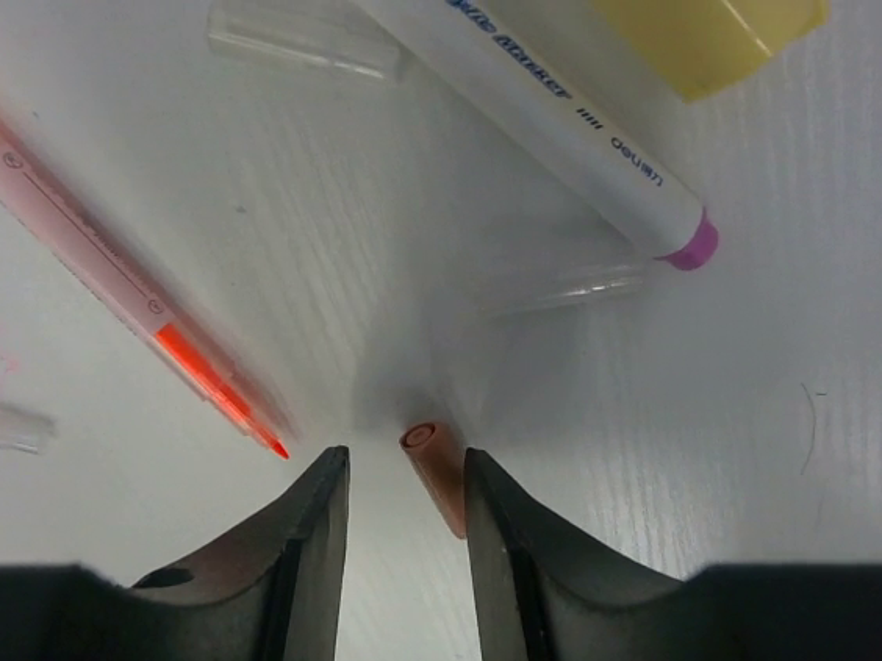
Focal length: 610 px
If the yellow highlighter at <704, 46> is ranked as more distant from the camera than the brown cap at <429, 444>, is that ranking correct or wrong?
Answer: wrong
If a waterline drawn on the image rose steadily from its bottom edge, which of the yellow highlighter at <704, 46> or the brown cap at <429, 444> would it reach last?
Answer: the yellow highlighter
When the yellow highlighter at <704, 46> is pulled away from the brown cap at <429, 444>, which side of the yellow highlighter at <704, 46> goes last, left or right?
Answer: left
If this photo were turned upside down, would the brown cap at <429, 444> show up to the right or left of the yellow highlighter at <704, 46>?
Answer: right
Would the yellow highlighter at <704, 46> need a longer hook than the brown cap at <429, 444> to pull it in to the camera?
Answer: no
